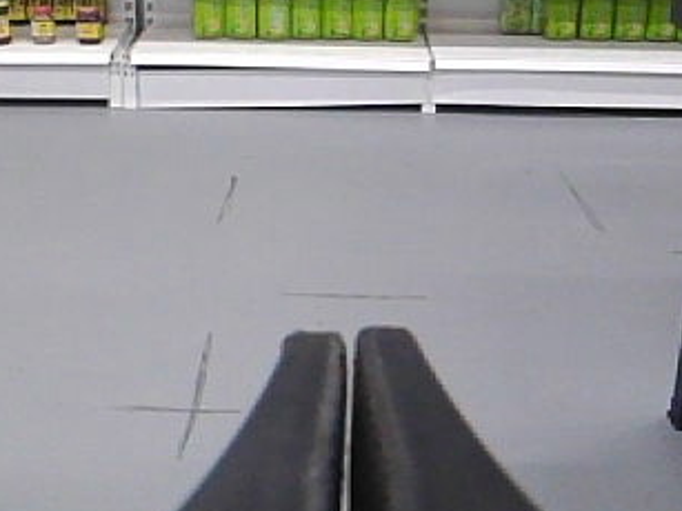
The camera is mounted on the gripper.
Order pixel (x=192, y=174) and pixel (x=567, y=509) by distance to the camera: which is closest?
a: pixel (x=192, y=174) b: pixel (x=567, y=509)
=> b
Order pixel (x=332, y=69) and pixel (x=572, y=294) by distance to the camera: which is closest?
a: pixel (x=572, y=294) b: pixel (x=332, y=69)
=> a
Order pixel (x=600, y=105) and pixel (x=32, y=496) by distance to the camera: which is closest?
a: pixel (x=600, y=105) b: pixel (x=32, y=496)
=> b
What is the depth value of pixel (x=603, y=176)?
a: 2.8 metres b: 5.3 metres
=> a
